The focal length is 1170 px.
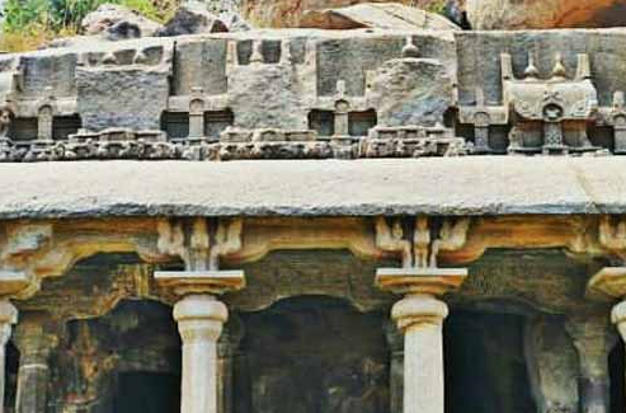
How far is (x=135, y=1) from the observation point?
87.2ft

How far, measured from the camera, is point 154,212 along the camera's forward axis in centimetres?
932

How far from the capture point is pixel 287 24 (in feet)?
60.2

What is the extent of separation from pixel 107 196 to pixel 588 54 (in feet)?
17.1

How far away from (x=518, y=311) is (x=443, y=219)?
292cm

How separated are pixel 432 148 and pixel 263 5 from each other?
8213mm

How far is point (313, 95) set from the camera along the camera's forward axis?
37.6 ft

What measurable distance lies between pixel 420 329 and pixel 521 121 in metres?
2.76

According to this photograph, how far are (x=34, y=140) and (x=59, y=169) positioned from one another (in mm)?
1885

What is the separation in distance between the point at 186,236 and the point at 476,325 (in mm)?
4688

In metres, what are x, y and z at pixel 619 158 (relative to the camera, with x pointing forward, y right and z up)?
(9.99, 2.54, 0.39)

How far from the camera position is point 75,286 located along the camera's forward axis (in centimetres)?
1140

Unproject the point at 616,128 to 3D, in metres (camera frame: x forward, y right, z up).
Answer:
(11.32, 2.85, 0.72)

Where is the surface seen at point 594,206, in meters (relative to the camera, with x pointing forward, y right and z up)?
(9.21, 2.17, -0.01)

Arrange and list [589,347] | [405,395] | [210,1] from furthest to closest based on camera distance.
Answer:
1. [210,1]
2. [589,347]
3. [405,395]

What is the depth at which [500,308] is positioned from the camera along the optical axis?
1197cm

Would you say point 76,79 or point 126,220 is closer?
point 126,220

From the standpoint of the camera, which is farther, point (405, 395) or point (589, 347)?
point (589, 347)

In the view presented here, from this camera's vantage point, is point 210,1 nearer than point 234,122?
No

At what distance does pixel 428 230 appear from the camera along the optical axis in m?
9.49

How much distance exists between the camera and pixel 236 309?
448 inches

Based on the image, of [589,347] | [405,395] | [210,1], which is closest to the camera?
[405,395]

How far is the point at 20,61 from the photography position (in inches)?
475
